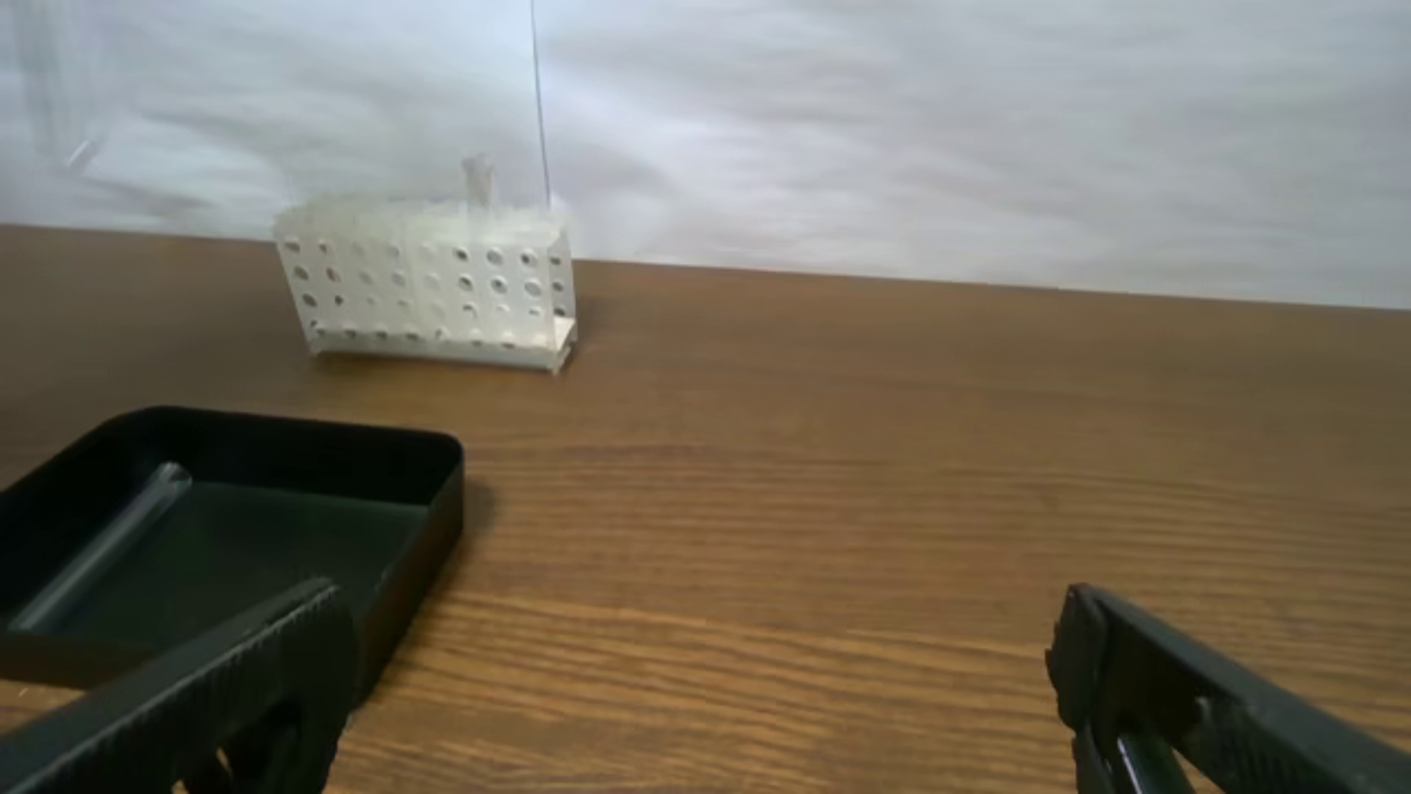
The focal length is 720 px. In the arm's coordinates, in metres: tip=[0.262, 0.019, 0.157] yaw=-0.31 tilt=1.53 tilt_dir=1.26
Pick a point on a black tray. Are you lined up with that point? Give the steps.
Black tray: at (199, 506)
Going straight down, the gripper lands: below the picture
Offset right in the picture ≈ -0.252 m
Offset up in the picture ≈ 0.205 m
Picture right, in the arm's axes = (cos(yaw), sin(yaw)) = (cos(-0.31), sin(-0.31)) = (0.952, -0.305)
Picture up, in the arm's axes = (-sin(yaw), cos(yaw)) = (0.305, 0.952)
Move = offset right · picture right + offset up · picture up = -0.252 · (0.952, -0.305) + 0.205 · (0.305, 0.952) = (-0.177, 0.272) m
Goal = tip + move = (0.262, 0.019) + (-0.177, 0.272) = (0.085, 0.291) m
Distance to move = √((-0.177)² + 0.272²) = 0.325 m
Lined up (within 0.02 m)? 0.325 ≥ 0.02, so no
